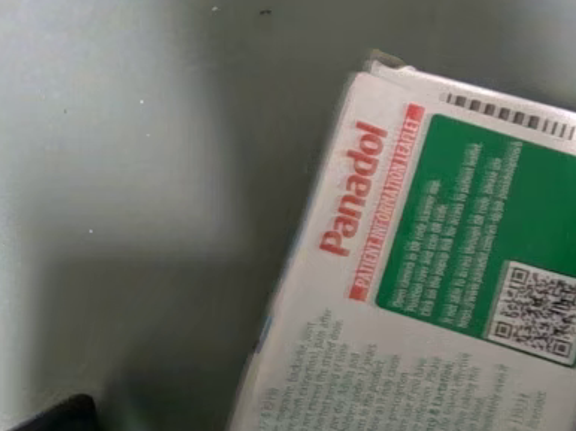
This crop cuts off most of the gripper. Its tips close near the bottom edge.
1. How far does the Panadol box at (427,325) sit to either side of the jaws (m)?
0.019 m to the right.
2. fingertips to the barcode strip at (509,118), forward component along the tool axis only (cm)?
~0.8 cm.
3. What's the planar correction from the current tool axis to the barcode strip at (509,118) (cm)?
3.2 cm to the right, 5.7 cm up.
